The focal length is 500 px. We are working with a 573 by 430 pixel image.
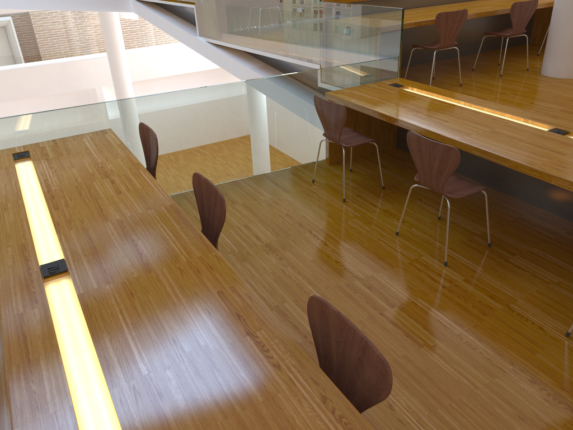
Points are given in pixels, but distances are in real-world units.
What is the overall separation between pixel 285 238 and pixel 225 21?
4.27m

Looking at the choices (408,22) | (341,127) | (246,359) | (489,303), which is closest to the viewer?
(246,359)

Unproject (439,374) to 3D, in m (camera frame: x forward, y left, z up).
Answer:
(2.11, -0.65, -0.68)

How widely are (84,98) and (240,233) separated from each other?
39.9 ft

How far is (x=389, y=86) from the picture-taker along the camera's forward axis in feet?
13.0

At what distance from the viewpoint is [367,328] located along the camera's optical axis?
238 cm

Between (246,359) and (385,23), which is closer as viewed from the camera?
(246,359)

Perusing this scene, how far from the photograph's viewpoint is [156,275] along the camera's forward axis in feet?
5.87

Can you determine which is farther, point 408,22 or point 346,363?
point 408,22

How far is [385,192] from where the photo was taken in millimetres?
3654

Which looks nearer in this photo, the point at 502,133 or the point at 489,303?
the point at 489,303

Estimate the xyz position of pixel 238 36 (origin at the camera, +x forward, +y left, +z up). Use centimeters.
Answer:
(625, 61, 225)

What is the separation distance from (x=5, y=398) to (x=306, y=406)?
1136 millimetres

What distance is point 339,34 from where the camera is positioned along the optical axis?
4.70m

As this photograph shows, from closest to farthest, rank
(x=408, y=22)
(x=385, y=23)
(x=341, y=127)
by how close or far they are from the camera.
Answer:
(x=341, y=127)
(x=385, y=23)
(x=408, y=22)

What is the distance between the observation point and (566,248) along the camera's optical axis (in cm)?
290

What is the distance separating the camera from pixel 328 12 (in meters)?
4.72

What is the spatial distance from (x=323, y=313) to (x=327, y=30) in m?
3.95

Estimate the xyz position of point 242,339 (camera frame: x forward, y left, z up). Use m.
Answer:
(1.48, 0.13, -0.37)

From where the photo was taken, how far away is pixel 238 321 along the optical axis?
5.09 ft

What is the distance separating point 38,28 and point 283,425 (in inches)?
541

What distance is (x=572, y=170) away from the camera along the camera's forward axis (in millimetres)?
2417

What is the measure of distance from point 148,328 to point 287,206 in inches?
82.1
